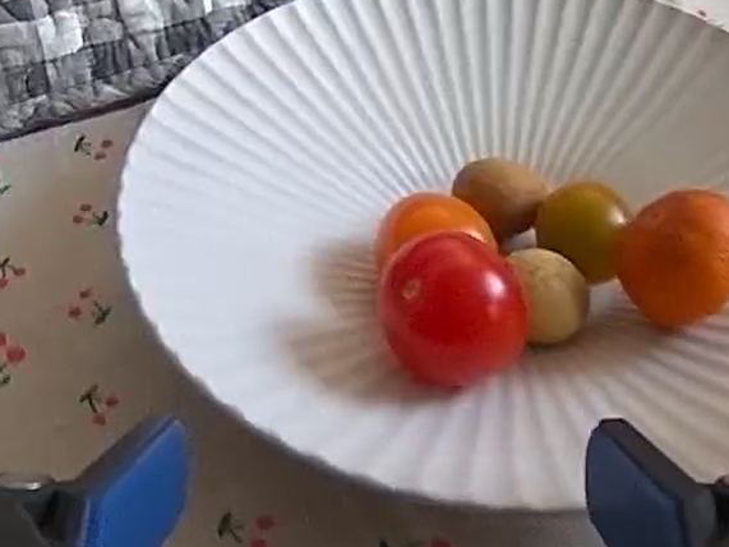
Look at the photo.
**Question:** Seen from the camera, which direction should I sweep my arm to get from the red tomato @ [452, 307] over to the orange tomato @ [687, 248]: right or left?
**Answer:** Right

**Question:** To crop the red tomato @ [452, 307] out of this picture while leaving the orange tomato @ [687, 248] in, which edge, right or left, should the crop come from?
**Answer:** Left

